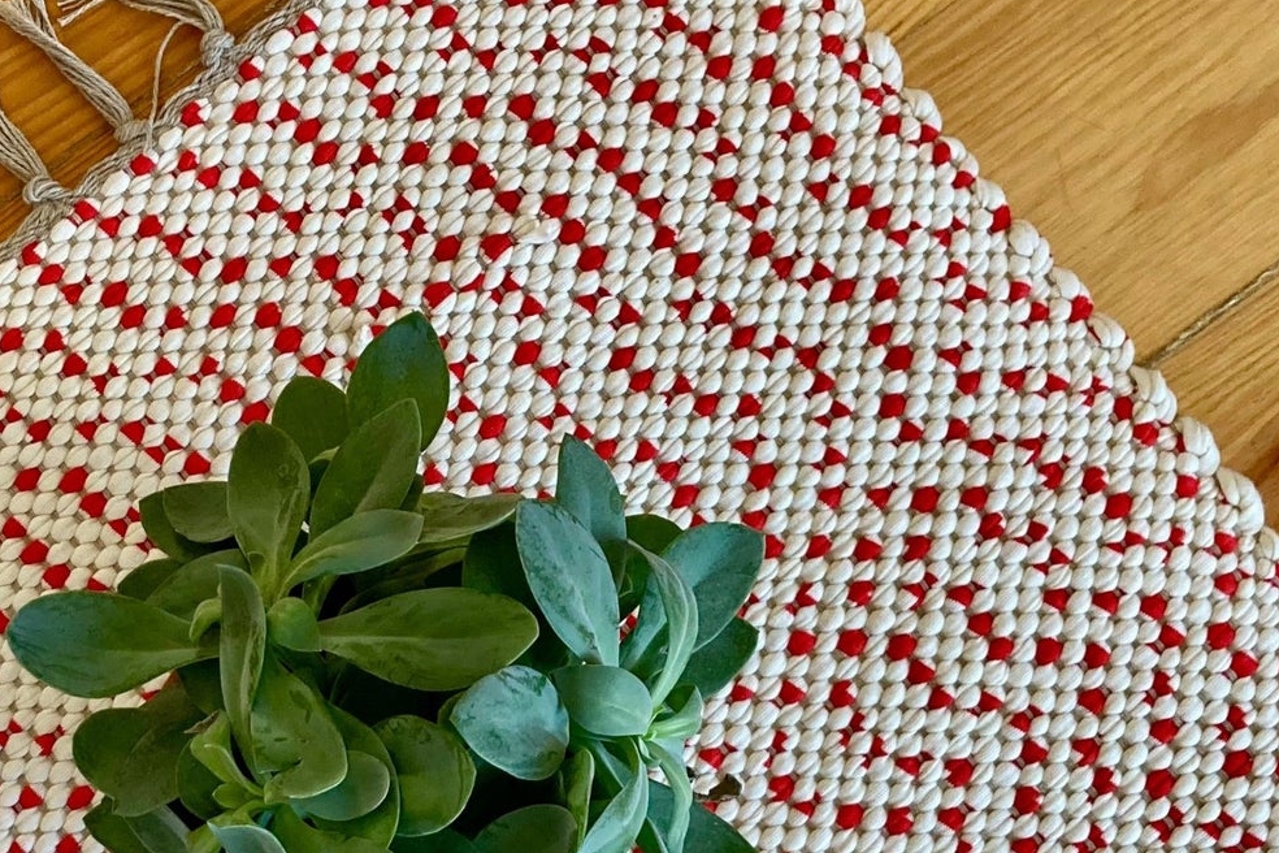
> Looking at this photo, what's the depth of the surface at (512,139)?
About 90.8 cm.
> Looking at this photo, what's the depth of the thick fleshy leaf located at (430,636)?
About 65.1 cm.
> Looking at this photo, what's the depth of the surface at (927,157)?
About 90.8 cm.
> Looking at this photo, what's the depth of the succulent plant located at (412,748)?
About 65.9 cm.
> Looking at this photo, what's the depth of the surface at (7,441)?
About 89.4 cm.
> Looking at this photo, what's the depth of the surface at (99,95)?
About 91.2 cm.
